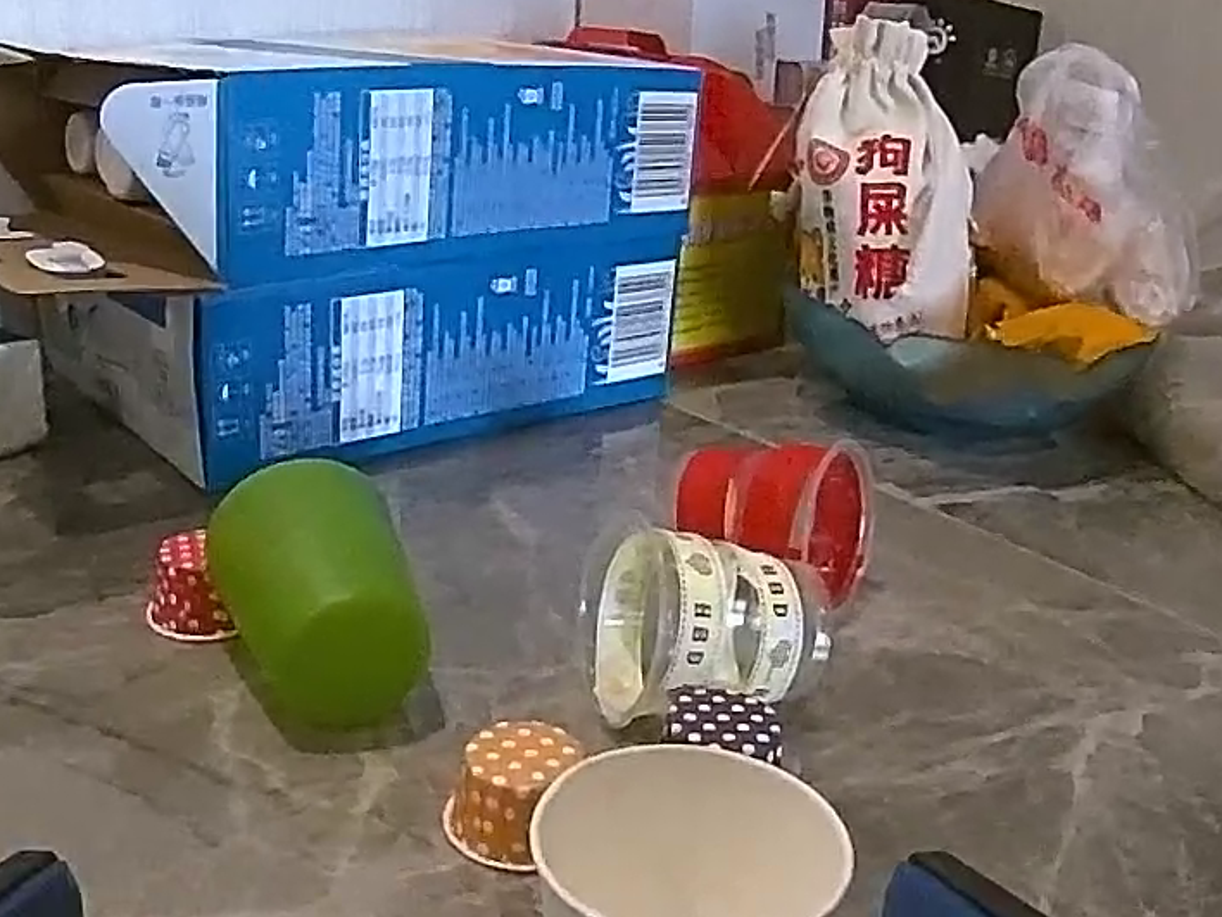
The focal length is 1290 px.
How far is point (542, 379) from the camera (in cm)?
71.7
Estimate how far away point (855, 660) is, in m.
0.498
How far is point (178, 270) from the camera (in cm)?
58.4
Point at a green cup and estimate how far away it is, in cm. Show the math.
Location: (311, 572)
Edge pixels: (266, 468), (376, 723)
Size in pixels = √((376 - 266)² + (723 - 468)²) = 278 px
True size ≈ 10.1 cm
Distance from the camera = focal length × true size / size in pixels = 1290 × 10.1 / 278 = 46.9 cm
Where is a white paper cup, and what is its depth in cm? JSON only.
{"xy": [686, 869], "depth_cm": 30.0}
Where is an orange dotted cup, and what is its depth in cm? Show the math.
Location: (494, 791)
Edge pixels: (474, 861), (538, 721)
Size in pixels = √((538 - 474)² + (861 - 721)²) = 154 px
True size ≈ 4.7 cm
Distance from the camera = focal length × true size / size in pixels = 1290 × 4.7 / 154 = 39.4 cm
